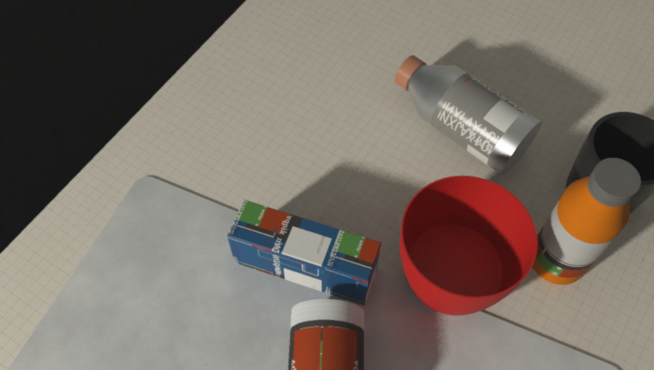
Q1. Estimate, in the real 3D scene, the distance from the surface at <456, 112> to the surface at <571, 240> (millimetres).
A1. 149mm.

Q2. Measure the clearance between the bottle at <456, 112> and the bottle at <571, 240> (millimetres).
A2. 57mm.

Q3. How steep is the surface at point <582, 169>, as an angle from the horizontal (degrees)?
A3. 87 deg.

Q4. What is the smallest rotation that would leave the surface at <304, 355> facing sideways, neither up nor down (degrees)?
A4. 55 deg.

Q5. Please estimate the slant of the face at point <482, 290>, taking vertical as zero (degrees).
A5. 90 deg.

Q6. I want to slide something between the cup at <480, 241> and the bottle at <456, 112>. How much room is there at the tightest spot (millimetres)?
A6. 48mm.

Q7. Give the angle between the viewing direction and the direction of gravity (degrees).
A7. 30 deg.

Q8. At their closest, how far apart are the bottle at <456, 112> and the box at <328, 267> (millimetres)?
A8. 130mm.

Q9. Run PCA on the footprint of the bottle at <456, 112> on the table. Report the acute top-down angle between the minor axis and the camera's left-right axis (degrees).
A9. 48 deg.

